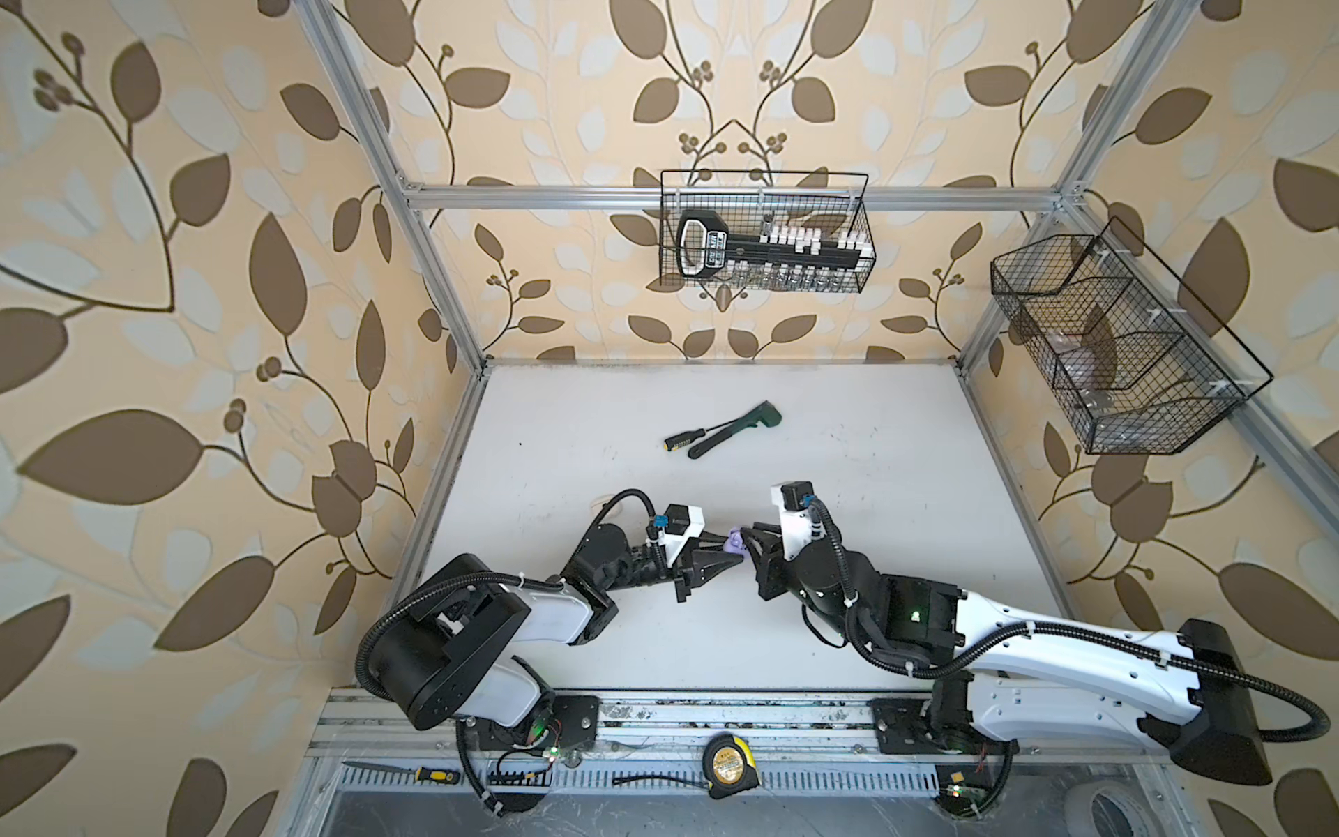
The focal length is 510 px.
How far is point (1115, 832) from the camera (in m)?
0.673
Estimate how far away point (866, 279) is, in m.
0.877
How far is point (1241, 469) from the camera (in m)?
0.638
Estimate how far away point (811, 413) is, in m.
1.136
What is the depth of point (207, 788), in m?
0.610
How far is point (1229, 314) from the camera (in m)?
0.654
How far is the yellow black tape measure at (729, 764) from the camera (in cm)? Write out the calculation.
Real span ≈ 7.1 cm
Opposite edges: (703, 769), (755, 758)
Span in pixels = √((755 − 703)² + (769 − 758)²) = 53 px
Distance = focal length × real span / span in pixels = 510 × 7.1 / 53 = 68.3 cm
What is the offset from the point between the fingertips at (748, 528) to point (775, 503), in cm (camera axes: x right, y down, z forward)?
2.4, -5.0, -8.6
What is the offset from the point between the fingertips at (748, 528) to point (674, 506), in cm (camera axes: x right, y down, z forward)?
-10.2, -4.0, -5.0
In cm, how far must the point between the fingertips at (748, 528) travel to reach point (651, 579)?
15.1
